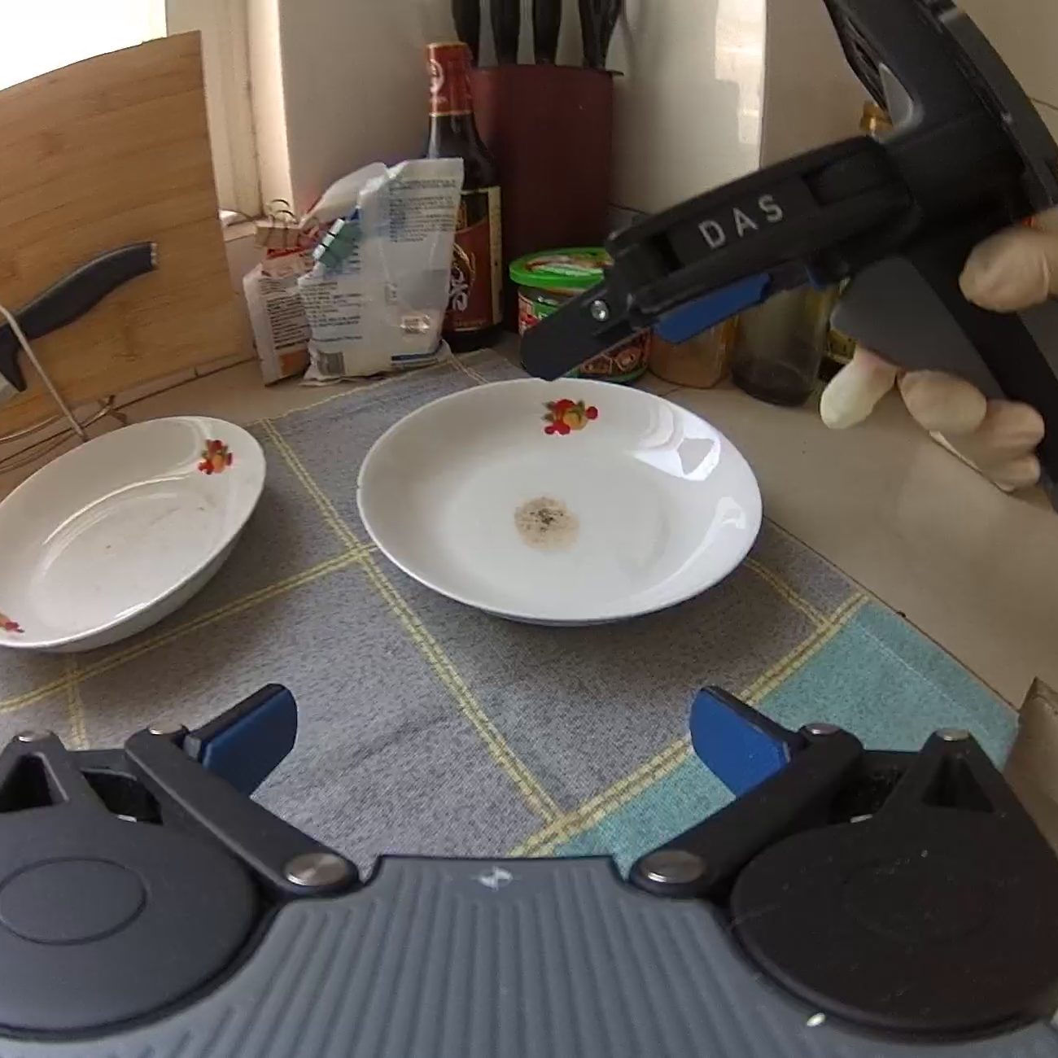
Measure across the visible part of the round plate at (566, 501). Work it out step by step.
Real size: about 17.5 cm
Edges: (358, 501), (760, 501)
Apparent size = 760 - 358 = 402 px
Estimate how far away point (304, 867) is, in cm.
6.1
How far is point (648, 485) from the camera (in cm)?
29.7
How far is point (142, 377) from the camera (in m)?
0.333
